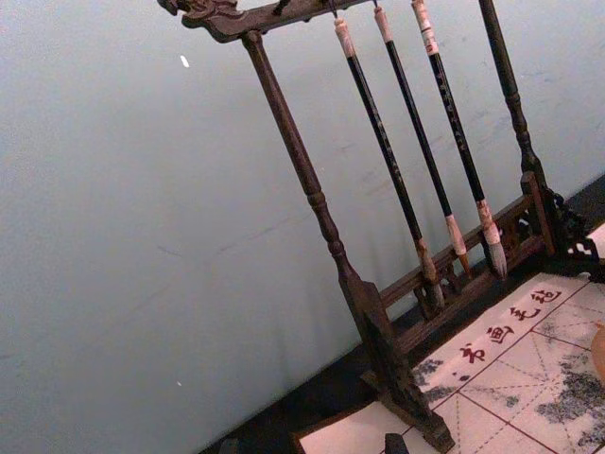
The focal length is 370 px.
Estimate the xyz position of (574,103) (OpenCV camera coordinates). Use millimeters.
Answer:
(373, -162, 509)

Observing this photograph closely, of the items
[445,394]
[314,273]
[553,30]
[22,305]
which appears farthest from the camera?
[553,30]

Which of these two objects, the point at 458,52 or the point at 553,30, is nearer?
the point at 458,52

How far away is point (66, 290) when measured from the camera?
0.335 metres

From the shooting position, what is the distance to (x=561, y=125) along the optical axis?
507mm

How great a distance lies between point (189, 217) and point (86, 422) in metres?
0.227

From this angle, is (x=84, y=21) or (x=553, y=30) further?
(x=553, y=30)

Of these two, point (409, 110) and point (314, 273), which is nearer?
point (409, 110)

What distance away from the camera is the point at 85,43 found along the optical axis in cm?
30.5

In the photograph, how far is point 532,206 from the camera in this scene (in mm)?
332

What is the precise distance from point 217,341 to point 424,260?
236 millimetres

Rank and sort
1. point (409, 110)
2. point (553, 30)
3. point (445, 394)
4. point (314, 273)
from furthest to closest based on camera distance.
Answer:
point (553, 30)
point (314, 273)
point (409, 110)
point (445, 394)

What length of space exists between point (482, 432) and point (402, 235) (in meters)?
0.252

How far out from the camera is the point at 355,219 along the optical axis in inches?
16.74

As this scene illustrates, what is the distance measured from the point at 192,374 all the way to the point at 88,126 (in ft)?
0.862

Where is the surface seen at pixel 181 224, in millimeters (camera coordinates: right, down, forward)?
(-118, 3, 360)

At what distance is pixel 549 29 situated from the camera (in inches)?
18.52

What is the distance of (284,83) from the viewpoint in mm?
367

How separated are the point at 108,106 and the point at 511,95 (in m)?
0.343

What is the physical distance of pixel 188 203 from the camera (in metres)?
0.359

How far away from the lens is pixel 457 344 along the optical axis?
0.288m

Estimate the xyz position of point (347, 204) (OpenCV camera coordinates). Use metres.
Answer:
(0.048, -0.018, 0.417)

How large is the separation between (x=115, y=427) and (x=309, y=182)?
1.107ft
